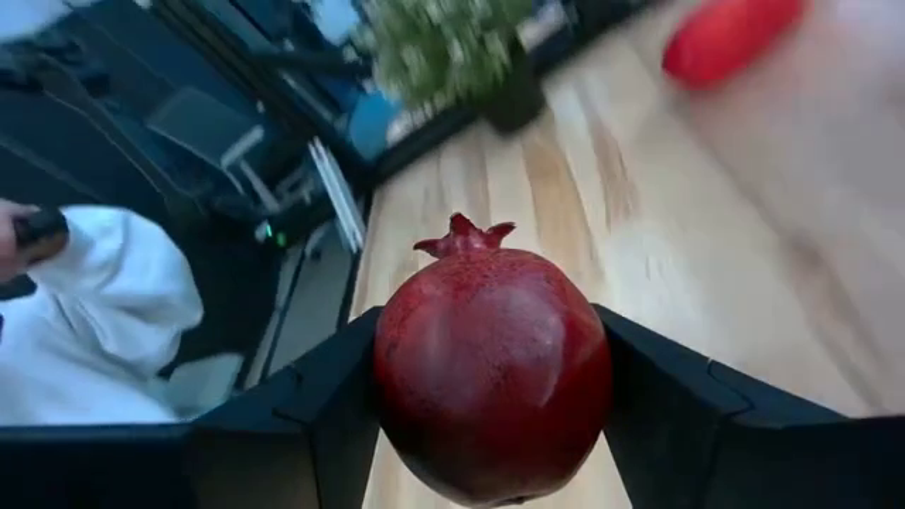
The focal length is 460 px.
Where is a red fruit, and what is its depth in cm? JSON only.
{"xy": [495, 372], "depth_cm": 7.3}
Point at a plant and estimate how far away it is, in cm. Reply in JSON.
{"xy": [439, 41], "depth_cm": 39.3}
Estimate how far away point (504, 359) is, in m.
0.073
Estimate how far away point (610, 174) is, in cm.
37.4
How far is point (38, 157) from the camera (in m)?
1.662
